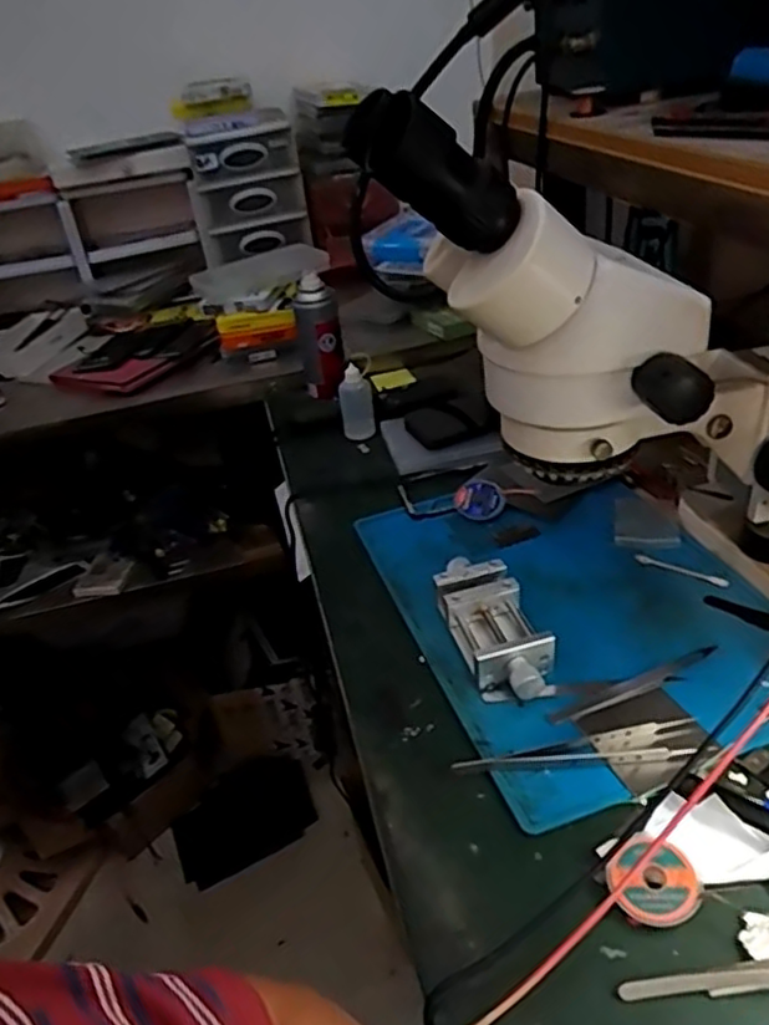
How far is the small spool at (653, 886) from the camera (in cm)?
38.7
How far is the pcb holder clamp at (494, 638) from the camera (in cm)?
54.6
